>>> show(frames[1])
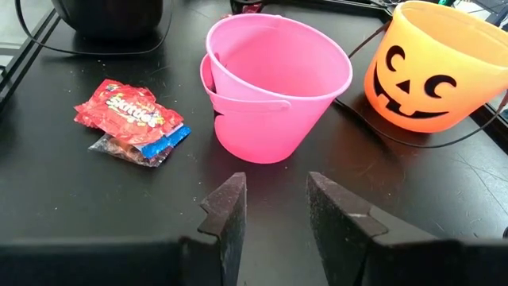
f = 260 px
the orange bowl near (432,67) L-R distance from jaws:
20 centimetres right
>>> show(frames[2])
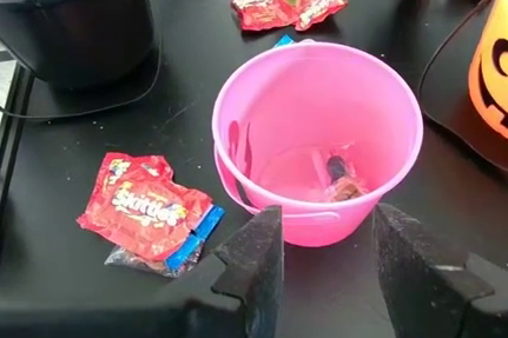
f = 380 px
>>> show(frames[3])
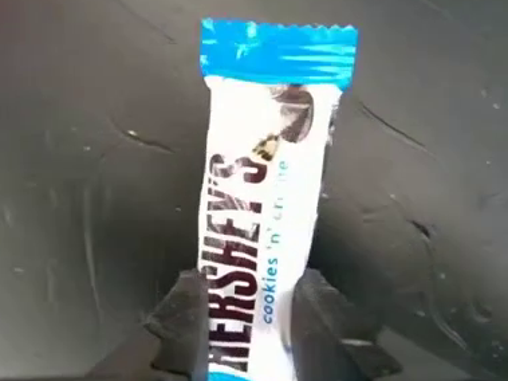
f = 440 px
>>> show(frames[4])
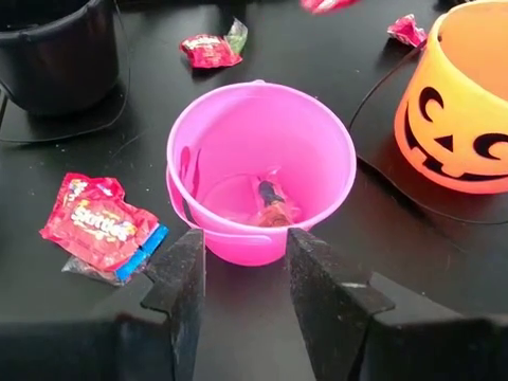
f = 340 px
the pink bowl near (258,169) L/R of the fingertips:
right
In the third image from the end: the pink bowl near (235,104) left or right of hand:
left
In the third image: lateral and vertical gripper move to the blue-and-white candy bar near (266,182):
0 centimetres right / 3 centimetres up
